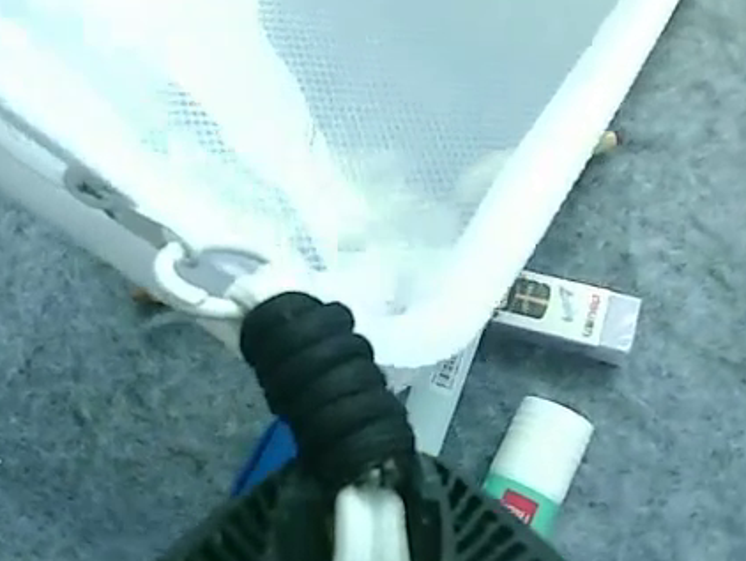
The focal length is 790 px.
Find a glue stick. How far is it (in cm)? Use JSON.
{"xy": [536, 453], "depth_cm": 19.3}
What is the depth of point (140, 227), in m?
0.133
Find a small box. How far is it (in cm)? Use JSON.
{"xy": [568, 314], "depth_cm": 20.7}
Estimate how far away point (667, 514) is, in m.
0.205
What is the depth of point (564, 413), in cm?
19.6
